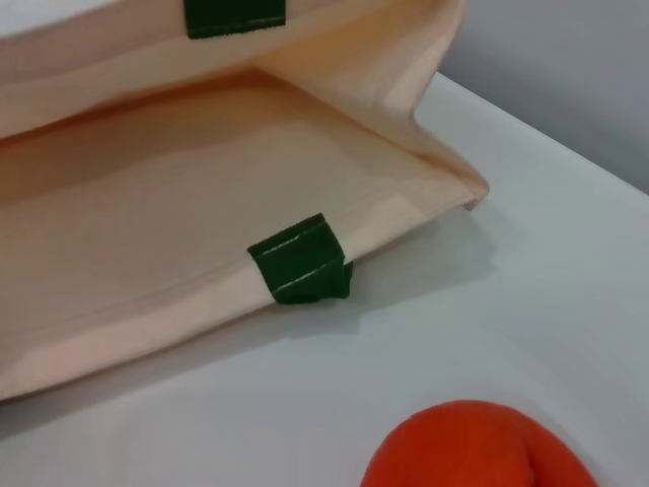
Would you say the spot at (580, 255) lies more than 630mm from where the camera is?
No
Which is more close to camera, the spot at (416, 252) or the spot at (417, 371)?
The spot at (417, 371)
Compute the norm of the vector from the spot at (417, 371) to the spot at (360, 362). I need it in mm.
Approx. 25mm
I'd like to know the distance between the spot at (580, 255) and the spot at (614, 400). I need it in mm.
Approx. 81mm
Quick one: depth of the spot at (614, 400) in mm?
Approx. 259mm
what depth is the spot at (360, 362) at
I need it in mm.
Approx. 275mm
